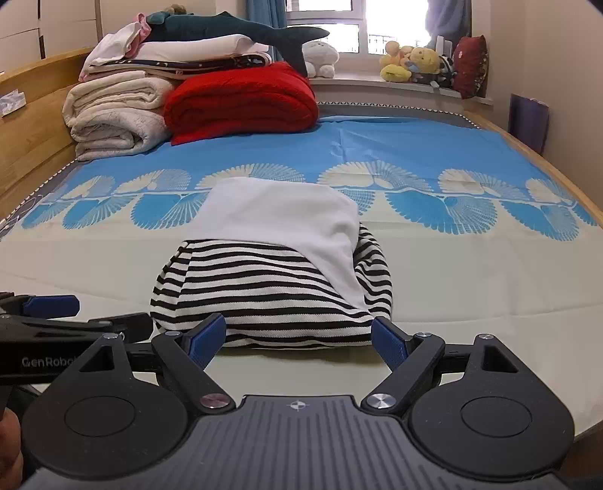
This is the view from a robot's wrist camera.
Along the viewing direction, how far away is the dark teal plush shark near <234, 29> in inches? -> 33.8 inches
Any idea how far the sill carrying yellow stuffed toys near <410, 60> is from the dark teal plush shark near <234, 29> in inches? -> 36.6 inches
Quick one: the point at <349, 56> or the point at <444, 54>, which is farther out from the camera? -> the point at <349, 56>
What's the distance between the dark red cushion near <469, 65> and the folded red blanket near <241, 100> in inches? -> 47.2 inches
